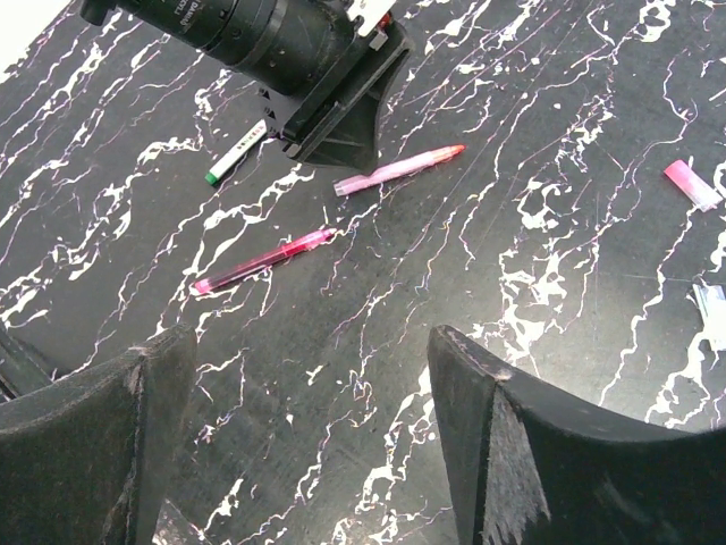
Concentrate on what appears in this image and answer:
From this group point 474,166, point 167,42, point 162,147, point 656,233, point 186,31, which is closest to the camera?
point 186,31

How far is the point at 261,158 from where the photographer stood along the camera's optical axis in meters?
0.43

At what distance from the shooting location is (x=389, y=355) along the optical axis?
1.141ft

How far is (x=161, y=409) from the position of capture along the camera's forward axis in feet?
0.38

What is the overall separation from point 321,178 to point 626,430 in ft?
1.19

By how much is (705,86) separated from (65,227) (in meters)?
0.54

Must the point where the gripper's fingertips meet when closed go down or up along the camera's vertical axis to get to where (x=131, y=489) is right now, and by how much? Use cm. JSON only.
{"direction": "down", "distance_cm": 2.6}

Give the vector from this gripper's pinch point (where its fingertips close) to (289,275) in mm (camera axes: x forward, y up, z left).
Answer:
(234, 17, 41)

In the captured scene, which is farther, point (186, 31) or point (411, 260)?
point (411, 260)

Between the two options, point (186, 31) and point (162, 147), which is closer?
point (186, 31)

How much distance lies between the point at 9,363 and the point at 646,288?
50.0cm

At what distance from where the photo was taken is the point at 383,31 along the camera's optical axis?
0.894 feet

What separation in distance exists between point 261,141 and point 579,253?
0.28 meters

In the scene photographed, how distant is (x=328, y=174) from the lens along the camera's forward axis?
0.41 m

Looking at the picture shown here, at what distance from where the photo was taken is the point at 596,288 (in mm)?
342

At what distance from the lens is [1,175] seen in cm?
47.3

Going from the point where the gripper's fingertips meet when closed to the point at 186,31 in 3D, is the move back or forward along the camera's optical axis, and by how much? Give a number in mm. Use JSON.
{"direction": "forward", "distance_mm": 89}

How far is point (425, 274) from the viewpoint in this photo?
365 mm

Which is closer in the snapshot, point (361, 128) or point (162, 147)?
point (361, 128)

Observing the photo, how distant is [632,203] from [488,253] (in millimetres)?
107

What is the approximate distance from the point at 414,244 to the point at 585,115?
169 mm

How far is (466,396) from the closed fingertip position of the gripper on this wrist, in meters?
0.06

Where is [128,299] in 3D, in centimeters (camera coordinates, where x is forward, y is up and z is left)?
(39.8, -2.2, 19.5)

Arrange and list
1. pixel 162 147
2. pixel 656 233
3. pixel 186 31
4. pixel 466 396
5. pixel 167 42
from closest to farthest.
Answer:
pixel 466 396, pixel 186 31, pixel 656 233, pixel 162 147, pixel 167 42

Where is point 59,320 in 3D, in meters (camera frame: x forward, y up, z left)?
(0.402, -0.041, 0.258)

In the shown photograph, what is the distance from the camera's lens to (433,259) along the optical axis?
368 mm

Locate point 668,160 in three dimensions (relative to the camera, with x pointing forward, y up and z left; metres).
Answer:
(0.367, 0.081, -0.221)
